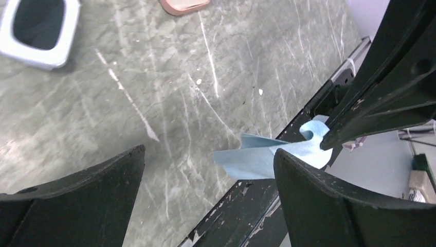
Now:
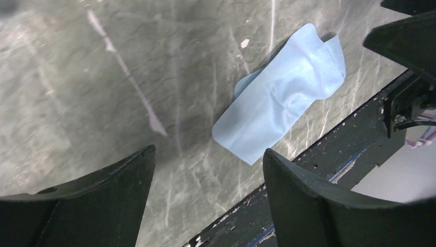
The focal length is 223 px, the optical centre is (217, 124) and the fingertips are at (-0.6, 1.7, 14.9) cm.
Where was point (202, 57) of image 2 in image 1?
[174, 90]
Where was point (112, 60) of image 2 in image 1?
[122, 94]
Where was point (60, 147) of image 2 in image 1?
[91, 149]
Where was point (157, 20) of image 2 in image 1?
[146, 71]
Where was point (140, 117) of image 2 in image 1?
[140, 128]
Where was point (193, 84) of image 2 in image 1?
[171, 107]
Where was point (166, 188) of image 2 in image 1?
[163, 182]
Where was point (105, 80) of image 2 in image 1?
[118, 105]
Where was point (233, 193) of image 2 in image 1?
[215, 189]
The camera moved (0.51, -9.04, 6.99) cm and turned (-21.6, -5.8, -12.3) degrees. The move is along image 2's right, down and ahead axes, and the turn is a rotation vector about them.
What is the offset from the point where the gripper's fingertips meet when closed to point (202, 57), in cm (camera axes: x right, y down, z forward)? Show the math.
In image 1: (174, 90)
Lens distortion: small
Without the rotation = (174, 90) rotated by (21.6, 5.8, 12.3) degrees = (212, -12)
Parallax in y = -12 - 57 = -69 px
Pixels from centre = -12 - 124 = -136 px
Depth = (focal length × move down - pixels from centre × move ahead) / parallax = (223 × (-9.04) - (-136) × 6.99) / (-69) = (-2015.92 - (-950.64)) / (-69) = -1065.28 / (-69) = 15.4 cm
Right of the camera = (x - centre x) × depth / focal length = (202 - 217) × 15.4 / 223 = -1.0 cm
Down from the camera = (y - centre y) × depth / focal length = (57 - 124) × 15.4 / 223 = -4.6 cm
From the fingertips = (right, down, depth) - fingertips = (-1.0, -4.6, 15.4) - (-0.6, 1.7, 14.9) = (-0.4, -6.3, 0.5) cm
Between the fingers? no
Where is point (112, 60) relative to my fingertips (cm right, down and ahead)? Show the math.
In image 1: (122, 94)
Lens distortion: small
Without the rotation = (122, 94) rotated by (21.6, 5.8, 12.3) degrees = (155, -18)
Parallax in y = -18 - 60 = -78 px
Pixels from centre = -18 - 124 = -142 px
Depth = (focal length × move down - pixels from centre × move ahead) / parallax = (223 × (-9.04) - (-142) × 6.99) / (-78) = (-2015.92 - (-992.58)) / (-78) = -1023.34 / (-78) = 13.1 cm
Right of the camera = (x - centre x) × depth / focal length = (112 - 217) × 13.1 / 223 = -6.2 cm
Down from the camera = (y - centre y) × depth / focal length = (60 - 124) × 13.1 / 223 = -3.8 cm
From the fingertips = (right, down, depth) - fingertips = (-6.2, -3.8, 13.1) - (-0.6, 1.7, 14.9) = (-5.6, -5.5, -1.8) cm
Between the fingers? no
